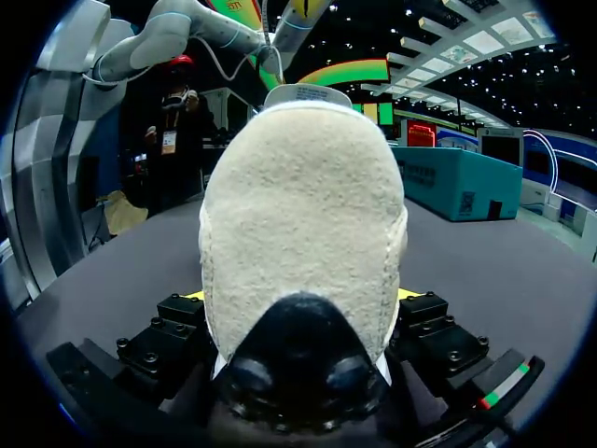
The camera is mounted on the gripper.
true distance the spot at (335,71) to the spot at (430,108) = 4.30 metres
true distance the spot at (143,250) to the spot at (422,115) = 9.09 metres
true distance the spot at (417,257) to the spot at (387,55) = 8.11 metres
the spot at (335,71) depth from viewpoint = 6.24 metres
